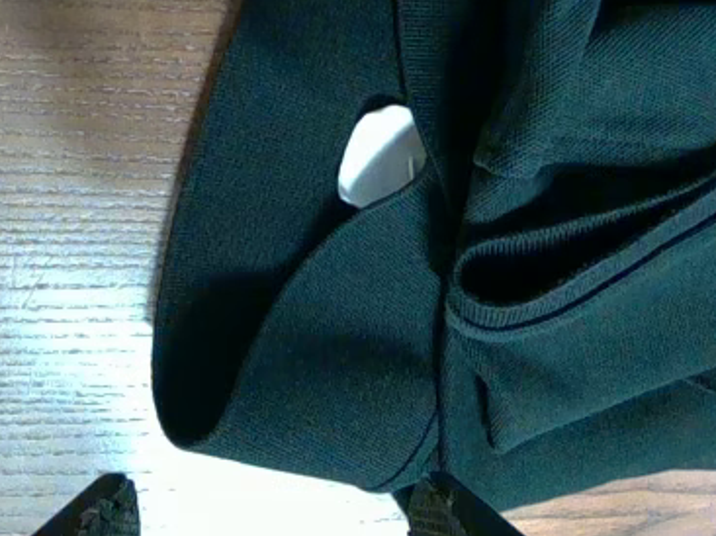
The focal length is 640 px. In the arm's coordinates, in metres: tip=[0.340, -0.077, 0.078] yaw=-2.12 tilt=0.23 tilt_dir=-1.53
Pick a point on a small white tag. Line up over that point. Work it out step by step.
Small white tag: at (380, 155)
Going straight down, the gripper lands at: (215, 307)
Error right in the image: about 0.045 m
Error up in the image: about 0.040 m
Image right, in the arm's axes = (cos(yaw), sin(yaw)) = (cos(-2.12), sin(-2.12)) = (-0.522, -0.853)
Image up, in the arm's axes = (-sin(yaw), cos(yaw)) = (0.853, -0.522)
Move = error right * image right + error up * image up = 0.045 * (-0.522, -0.853) + 0.040 * (0.853, -0.522) = (0.011, -0.059) m
New position = tip + move = (0.340, -0.077) + (0.011, -0.059) = (0.351, -0.136) m
Distance to move = sqrt(0.011^2 + (-0.059)^2) = 0.060 m
Lined up before the move (within 0.02 m)? 0.060 >= 0.02, so no
